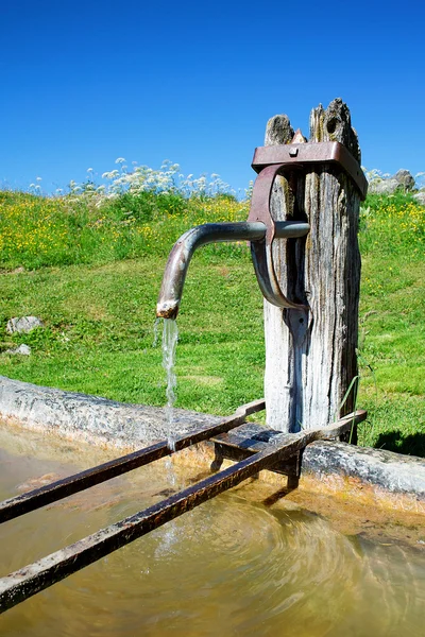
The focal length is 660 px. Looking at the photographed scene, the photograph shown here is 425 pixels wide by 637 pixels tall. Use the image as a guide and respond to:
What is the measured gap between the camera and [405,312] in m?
7.14

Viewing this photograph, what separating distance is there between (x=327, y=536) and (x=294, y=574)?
0.84 ft

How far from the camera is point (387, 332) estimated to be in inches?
252

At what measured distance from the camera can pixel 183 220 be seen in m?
11.4

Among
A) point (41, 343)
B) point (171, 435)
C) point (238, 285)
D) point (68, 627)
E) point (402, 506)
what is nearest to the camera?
point (68, 627)

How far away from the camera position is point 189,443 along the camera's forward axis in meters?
2.74

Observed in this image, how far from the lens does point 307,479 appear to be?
8.84 ft

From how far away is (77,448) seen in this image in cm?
332

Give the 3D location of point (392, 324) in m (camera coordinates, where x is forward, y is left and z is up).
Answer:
(6.68, -1.82, -0.06)

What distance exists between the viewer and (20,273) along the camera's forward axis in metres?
9.64

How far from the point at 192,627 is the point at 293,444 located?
872 millimetres

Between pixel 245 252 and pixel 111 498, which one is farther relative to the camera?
pixel 245 252

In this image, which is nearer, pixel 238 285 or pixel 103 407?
pixel 103 407

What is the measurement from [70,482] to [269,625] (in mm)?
789

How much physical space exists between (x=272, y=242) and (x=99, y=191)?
38.8ft

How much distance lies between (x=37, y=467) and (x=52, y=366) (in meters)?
2.84

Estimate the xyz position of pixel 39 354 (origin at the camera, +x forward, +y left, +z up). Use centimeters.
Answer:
(659, 173, -36)

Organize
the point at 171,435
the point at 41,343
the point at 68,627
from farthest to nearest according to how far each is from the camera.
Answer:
1. the point at 41,343
2. the point at 171,435
3. the point at 68,627

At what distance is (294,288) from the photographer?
9.29 feet

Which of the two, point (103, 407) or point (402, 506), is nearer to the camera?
point (402, 506)

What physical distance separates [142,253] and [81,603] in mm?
8312

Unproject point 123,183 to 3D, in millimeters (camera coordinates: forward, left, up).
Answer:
(13258, 1783, 2723)

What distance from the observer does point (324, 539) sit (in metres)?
2.39
